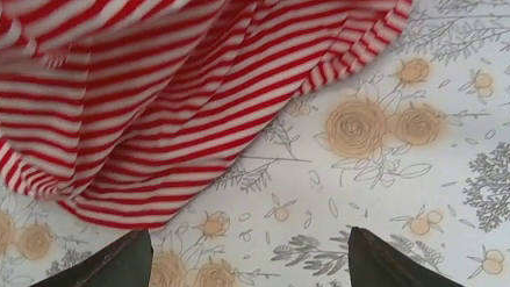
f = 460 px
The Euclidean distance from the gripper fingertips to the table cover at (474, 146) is 0.207 m.
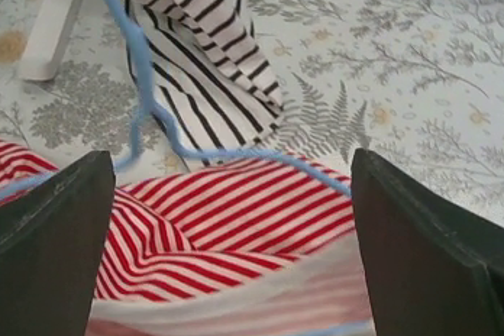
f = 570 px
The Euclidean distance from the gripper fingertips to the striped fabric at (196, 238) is 0.269 m.
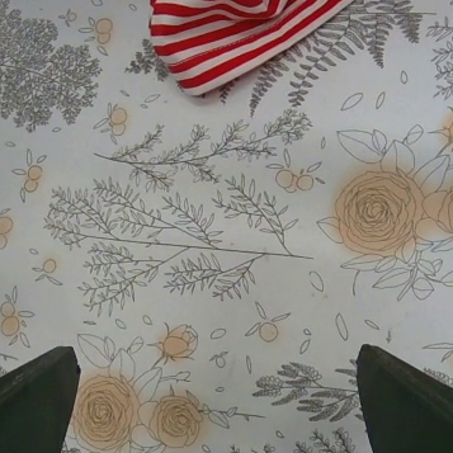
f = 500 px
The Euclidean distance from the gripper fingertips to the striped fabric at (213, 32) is 0.179 m.
